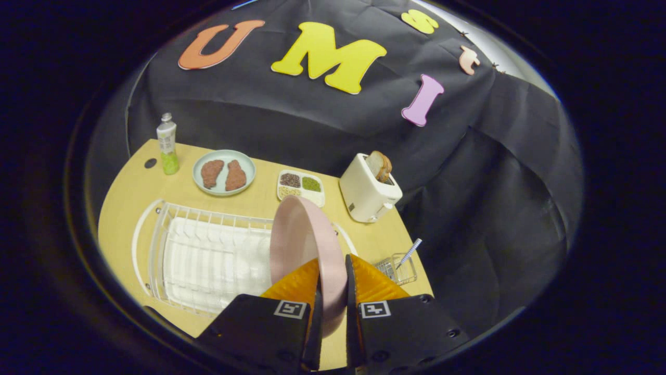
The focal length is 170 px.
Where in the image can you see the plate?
[304, 245]

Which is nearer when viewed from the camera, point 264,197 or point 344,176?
point 264,197

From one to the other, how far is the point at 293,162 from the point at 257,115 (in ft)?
0.912

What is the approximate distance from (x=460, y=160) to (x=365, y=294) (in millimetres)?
1009

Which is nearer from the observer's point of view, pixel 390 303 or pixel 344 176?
pixel 390 303

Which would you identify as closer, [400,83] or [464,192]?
[400,83]

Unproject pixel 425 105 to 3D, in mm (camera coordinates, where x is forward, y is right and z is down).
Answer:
(591, 405, -455)

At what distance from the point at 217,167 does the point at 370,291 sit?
555 mm

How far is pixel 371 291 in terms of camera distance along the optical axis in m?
0.084

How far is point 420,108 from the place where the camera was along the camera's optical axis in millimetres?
600

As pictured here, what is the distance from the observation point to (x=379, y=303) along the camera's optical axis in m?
0.064

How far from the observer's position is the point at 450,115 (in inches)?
25.13

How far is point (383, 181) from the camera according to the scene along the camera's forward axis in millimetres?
517

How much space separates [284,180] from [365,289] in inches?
19.82

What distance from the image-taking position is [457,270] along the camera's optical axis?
24.03 inches

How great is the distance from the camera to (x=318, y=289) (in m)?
0.090

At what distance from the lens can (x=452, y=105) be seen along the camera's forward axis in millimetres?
590

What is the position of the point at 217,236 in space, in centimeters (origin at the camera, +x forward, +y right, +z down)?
(29.1, -26.9, 11.6)
